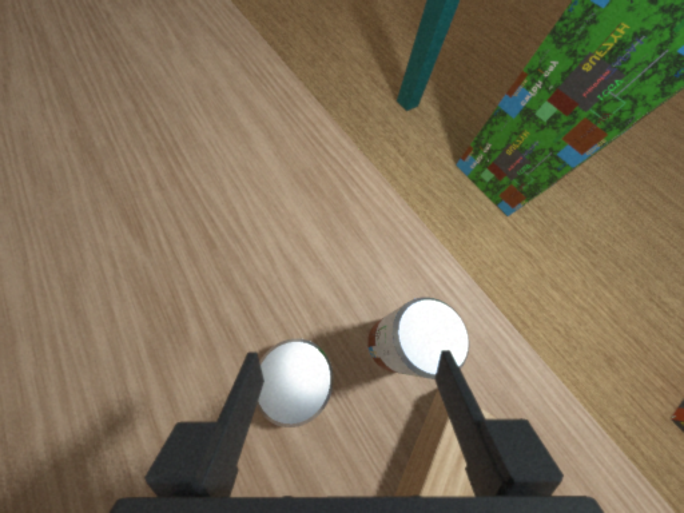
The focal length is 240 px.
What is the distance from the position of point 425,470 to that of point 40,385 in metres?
0.414

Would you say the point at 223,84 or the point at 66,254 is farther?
the point at 223,84

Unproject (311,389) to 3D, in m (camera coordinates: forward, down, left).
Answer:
(0.255, 0.139, 0.032)

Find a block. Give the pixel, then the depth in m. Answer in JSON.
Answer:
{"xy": [436, 458], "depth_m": 0.230}

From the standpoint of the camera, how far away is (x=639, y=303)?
1.137 m

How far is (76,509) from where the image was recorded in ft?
0.755

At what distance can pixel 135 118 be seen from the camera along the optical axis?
0.421m

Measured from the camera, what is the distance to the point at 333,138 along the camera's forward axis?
0.443 meters

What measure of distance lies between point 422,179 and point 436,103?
25.66 inches

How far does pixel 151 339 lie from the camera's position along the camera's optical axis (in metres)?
0.291

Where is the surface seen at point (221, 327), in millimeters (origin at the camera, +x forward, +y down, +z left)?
(303, 89, 151)

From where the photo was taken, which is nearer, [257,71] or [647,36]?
[257,71]

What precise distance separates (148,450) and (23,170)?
44.5cm

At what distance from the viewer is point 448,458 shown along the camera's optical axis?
0.231 metres

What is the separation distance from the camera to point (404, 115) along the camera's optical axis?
1.501m

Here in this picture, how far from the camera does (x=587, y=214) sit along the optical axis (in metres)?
1.320

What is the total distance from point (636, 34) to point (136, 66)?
4.127 ft

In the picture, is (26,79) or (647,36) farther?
(647,36)

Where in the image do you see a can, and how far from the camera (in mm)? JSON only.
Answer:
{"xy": [294, 382], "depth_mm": 256}
